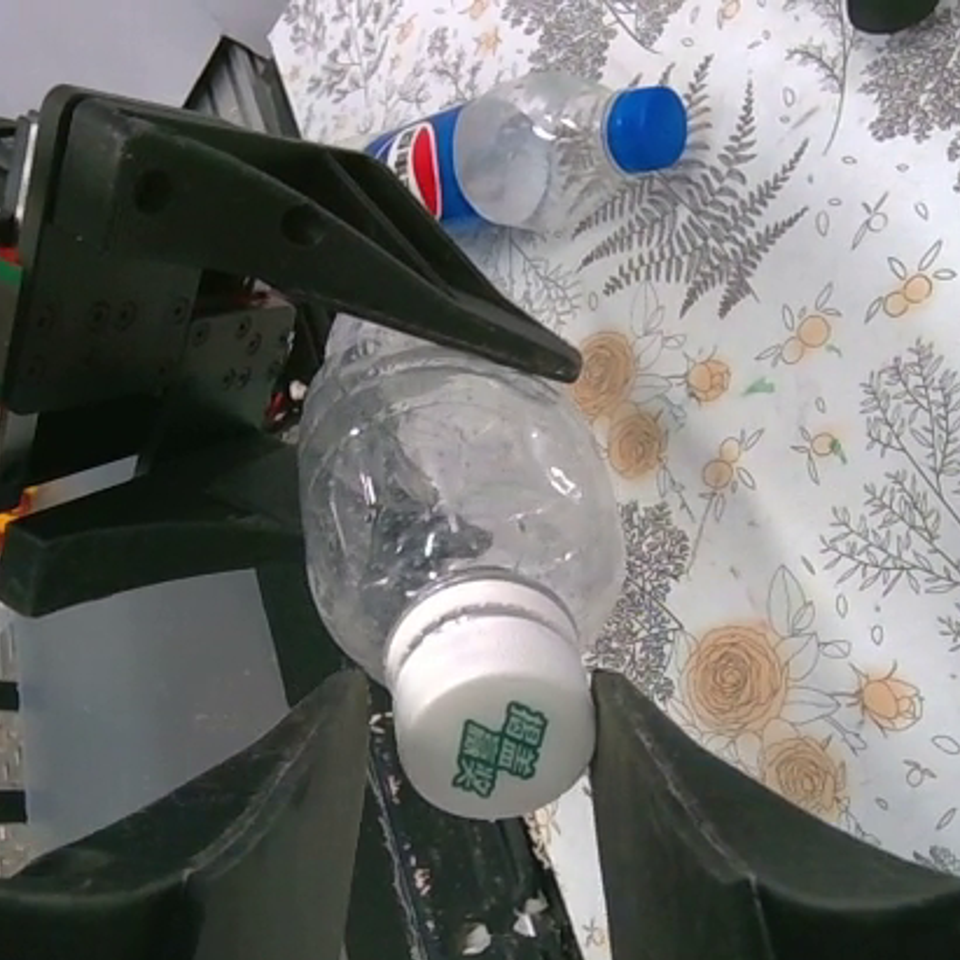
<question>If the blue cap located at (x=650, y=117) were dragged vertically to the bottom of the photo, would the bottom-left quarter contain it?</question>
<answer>no</answer>
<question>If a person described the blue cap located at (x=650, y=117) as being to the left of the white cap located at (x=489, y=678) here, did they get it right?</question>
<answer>no</answer>
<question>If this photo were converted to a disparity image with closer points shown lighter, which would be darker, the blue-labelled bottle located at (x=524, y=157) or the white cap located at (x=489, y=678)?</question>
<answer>the blue-labelled bottle</answer>
